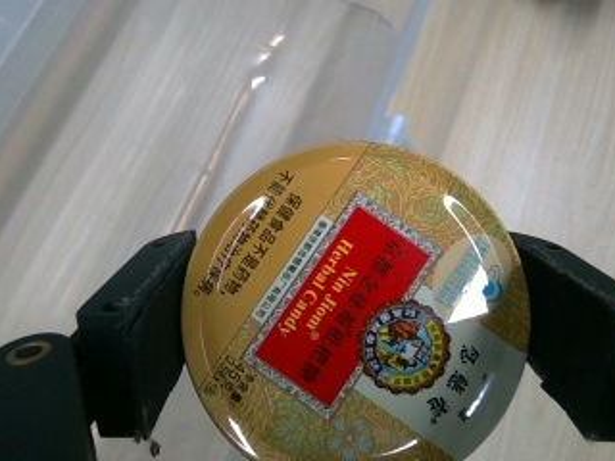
distance from camera to point (245, 77) = 0.262 m
d(point (245, 77), the tin at (356, 304)) = 0.219 m
camera-to-tin at (356, 304) distance = 0.078 m
more remote of point (579, 33) and point (431, 300) = point (579, 33)
